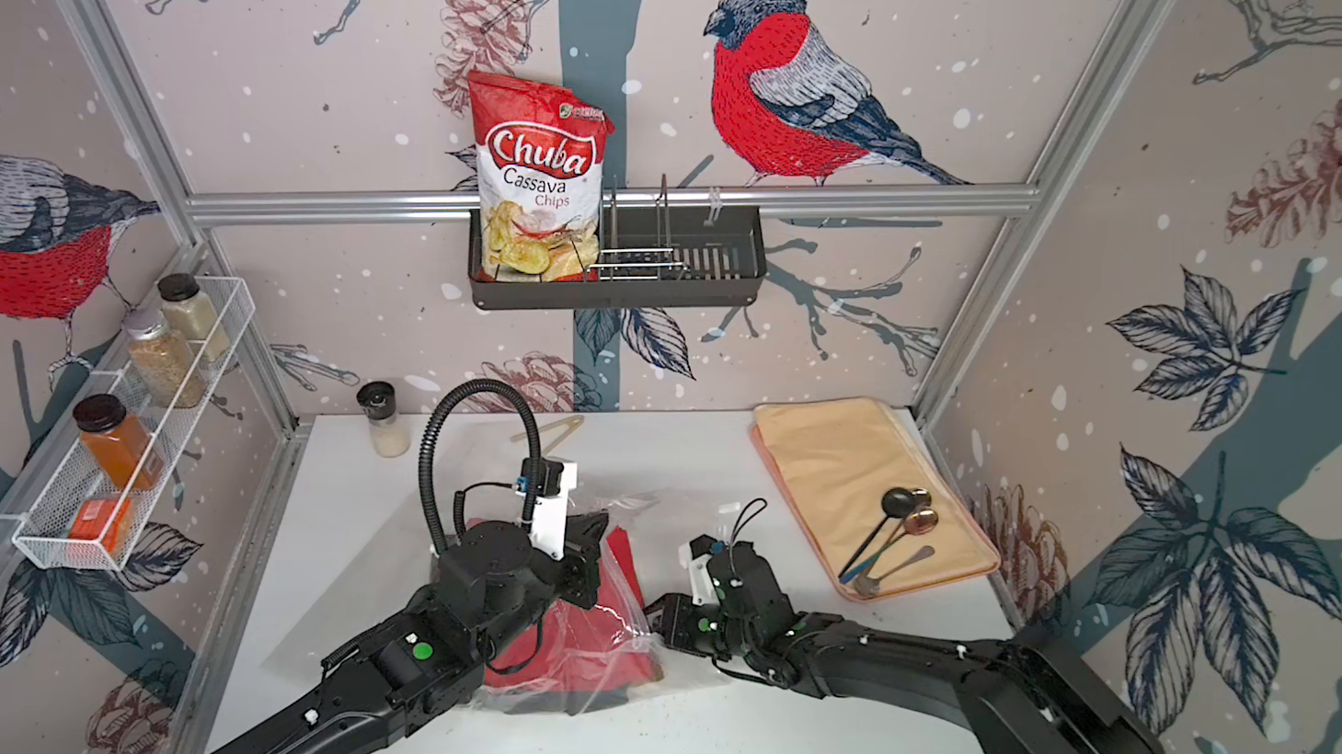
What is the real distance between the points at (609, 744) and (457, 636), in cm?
40.5
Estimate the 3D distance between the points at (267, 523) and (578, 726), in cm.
62.6
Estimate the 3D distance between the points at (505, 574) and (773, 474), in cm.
74.0
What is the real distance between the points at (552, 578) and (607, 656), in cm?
18.9
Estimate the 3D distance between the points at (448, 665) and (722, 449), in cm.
77.8
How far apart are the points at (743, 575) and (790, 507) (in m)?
0.431
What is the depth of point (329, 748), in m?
0.470
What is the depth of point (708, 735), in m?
0.869
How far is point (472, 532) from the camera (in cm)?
53.9
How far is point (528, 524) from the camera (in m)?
0.600
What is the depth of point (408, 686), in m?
0.509
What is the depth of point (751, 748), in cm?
85.5
